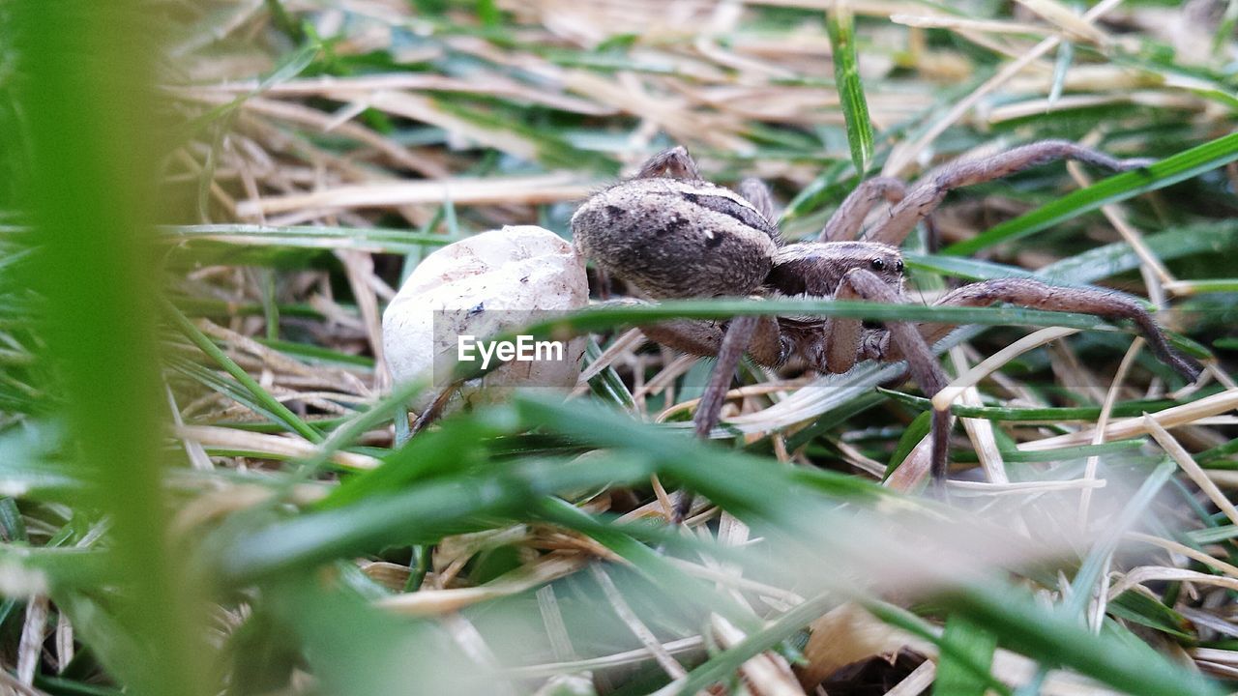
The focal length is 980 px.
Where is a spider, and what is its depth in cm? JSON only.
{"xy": [754, 259], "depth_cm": 4.9}
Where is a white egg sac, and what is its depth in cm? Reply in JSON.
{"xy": [486, 307], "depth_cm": 3.9}
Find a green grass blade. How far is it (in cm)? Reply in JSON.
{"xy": [242, 377], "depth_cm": 3.9}
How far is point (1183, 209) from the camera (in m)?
0.054
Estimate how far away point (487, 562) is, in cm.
3.5
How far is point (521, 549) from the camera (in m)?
0.036
